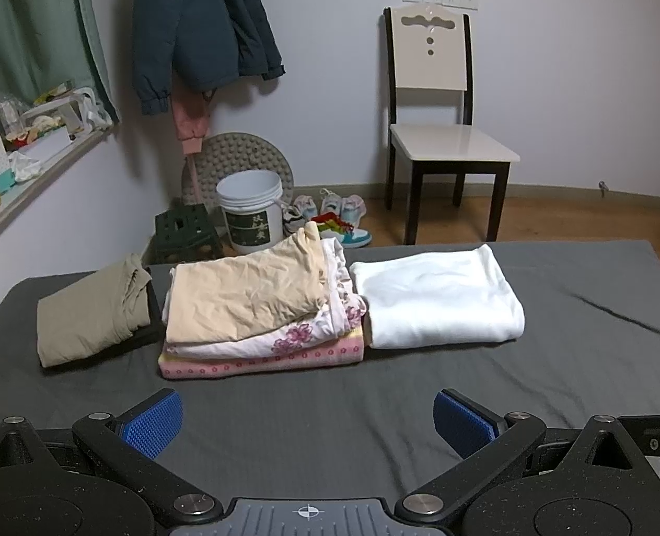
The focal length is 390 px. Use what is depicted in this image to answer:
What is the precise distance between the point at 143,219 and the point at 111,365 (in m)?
1.113

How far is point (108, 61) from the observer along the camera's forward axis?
112.8 centimetres

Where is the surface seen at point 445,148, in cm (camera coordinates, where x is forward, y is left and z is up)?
(129.5, -40.8, 42.3)

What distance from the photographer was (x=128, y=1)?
1.171 m

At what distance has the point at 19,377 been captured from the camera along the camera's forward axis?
1.500 feet

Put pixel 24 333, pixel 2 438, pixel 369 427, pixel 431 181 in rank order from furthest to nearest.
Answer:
pixel 431 181 → pixel 24 333 → pixel 369 427 → pixel 2 438

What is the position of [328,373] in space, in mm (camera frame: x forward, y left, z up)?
(482, 1, -133)

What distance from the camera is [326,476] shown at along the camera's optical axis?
371 millimetres

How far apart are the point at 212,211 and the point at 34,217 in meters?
0.886

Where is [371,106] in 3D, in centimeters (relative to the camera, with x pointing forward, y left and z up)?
(162.2, -18.9, 71.3)

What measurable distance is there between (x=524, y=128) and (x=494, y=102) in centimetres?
22.0

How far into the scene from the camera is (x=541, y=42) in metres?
1.402

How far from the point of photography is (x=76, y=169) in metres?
0.953

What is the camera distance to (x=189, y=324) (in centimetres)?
45.0

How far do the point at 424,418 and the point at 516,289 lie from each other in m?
0.296

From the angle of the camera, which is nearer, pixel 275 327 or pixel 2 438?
pixel 2 438

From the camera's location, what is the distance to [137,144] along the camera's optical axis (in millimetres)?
1377

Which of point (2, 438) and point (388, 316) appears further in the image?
point (388, 316)

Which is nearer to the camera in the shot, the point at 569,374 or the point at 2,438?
the point at 2,438

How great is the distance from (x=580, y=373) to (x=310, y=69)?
1.505 meters

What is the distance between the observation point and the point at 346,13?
4.482ft

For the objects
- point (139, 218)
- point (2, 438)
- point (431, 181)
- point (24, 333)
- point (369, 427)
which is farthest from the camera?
point (431, 181)

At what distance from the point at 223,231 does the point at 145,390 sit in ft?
3.917
